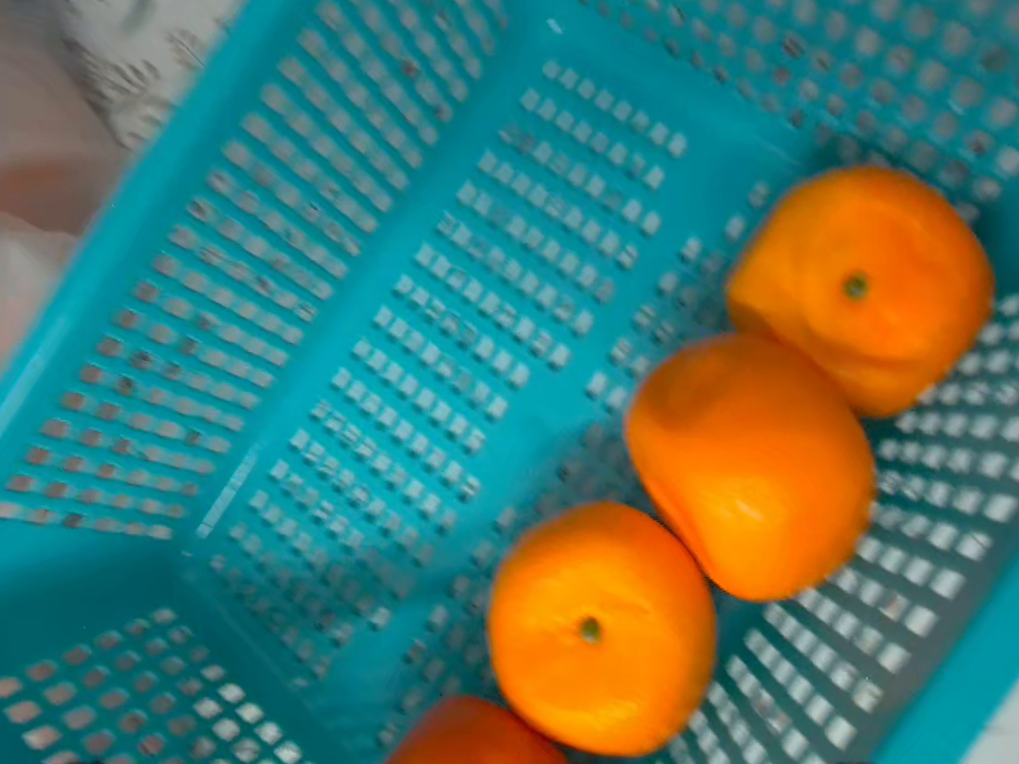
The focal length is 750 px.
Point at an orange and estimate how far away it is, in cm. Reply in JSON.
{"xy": [599, 621], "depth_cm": 22.8}
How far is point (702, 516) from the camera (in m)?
0.217
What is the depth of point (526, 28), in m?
0.302
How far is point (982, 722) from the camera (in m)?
0.161
